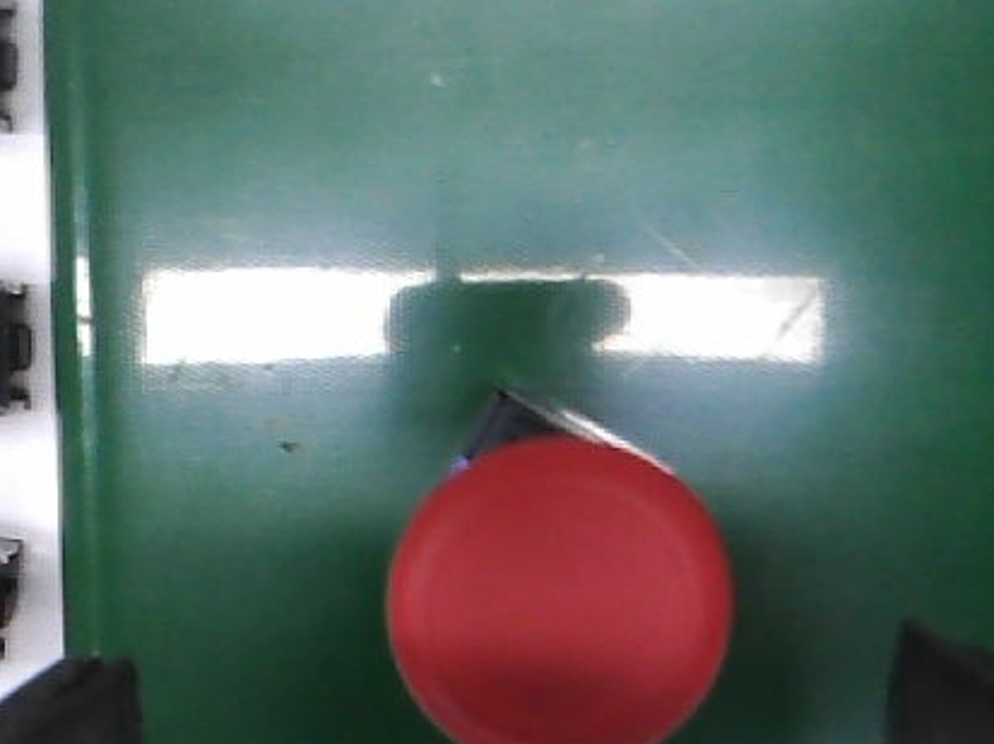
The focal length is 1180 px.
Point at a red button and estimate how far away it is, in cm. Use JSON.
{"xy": [559, 576], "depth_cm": 12.0}
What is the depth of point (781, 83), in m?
0.193
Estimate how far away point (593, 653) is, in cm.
12.0
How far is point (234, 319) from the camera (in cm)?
20.1
